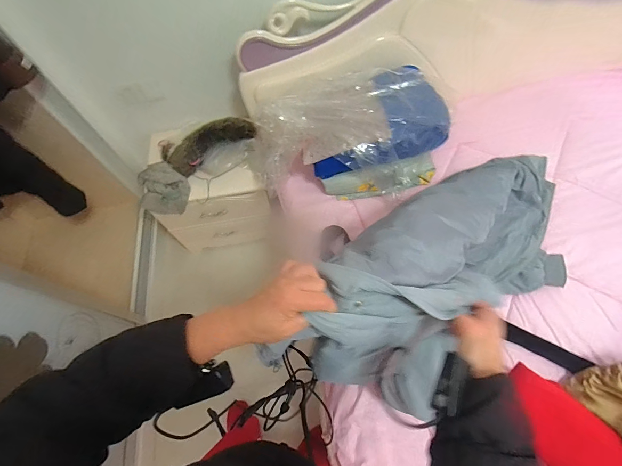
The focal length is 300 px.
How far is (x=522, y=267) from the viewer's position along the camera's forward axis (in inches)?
33.07

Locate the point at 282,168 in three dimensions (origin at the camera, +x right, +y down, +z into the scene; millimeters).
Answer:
(-98, -223, 1045)

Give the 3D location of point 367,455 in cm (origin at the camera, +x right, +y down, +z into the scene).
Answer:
(14.2, 56.1, 75.5)

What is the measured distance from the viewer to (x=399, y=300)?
387 mm

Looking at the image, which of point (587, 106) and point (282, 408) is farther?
point (587, 106)

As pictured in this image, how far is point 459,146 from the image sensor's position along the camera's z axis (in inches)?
44.92

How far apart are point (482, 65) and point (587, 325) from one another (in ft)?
3.201

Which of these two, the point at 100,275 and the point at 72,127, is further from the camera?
the point at 100,275

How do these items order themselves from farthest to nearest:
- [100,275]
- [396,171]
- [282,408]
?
[100,275] → [396,171] → [282,408]

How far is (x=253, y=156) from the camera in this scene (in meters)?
1.205

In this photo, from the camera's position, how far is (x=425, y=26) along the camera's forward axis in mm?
1046

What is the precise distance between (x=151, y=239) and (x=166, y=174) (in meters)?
0.451

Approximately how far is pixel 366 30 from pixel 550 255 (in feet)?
2.985

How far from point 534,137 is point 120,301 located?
1924 mm

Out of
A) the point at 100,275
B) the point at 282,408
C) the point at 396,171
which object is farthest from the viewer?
the point at 100,275

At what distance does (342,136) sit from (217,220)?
0.677 metres

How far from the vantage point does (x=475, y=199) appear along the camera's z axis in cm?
73.2

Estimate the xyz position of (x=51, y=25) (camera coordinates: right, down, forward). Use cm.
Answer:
(-81.9, -65.7, 96.5)

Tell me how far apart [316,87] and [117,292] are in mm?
1308

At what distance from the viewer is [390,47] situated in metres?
1.063

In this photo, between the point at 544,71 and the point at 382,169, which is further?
the point at 544,71

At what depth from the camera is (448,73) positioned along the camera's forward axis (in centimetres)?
116.6

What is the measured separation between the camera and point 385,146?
91.8cm
